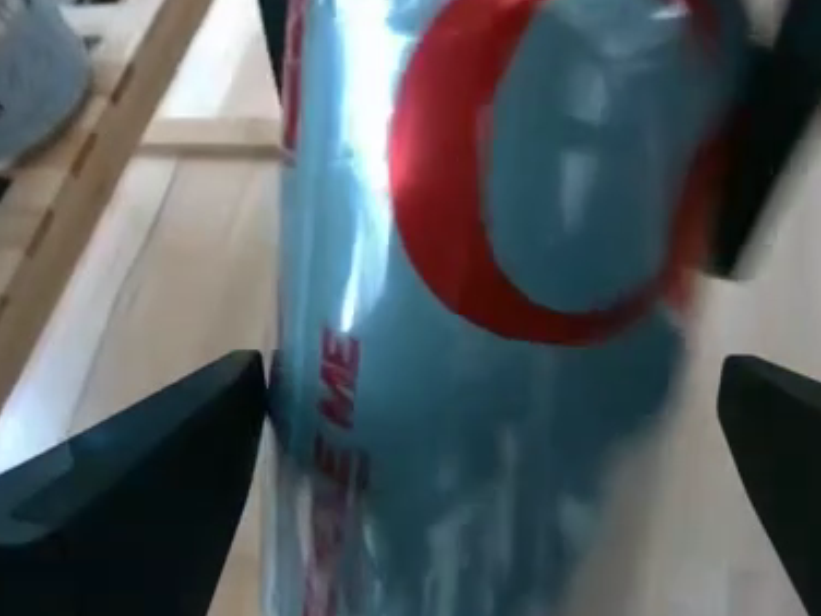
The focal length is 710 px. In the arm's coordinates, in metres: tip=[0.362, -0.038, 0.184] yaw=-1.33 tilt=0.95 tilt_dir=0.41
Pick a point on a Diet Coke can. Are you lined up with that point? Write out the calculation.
Diet Coke can: at (518, 31)
Where the gripper would land if lowered straight down: (495, 383)
Offset right in the image: about 0.011 m
Offset up in the image: about 0.013 m
Image right, in the arm's axes = (cos(yaw), sin(yaw)) = (cos(-1.33), sin(-1.33)) = (0.238, -0.971)
Image up, in the arm's axes = (-sin(yaw), cos(yaw)) = (0.971, 0.238)
Move = offset right * image right + offset up * image up = 0.011 * (0.238, -0.971) + 0.013 * (0.971, 0.238) = (0.015, -0.008) m
Goal = tip + move = (0.362, -0.038) + (0.015, -0.008) = (0.377, -0.046) m
Length of the move = sqrt(0.015^2 + (-0.008)^2) = 0.017 m
Lined up (within 0.02 m)? 0.017 < 0.02, so yes
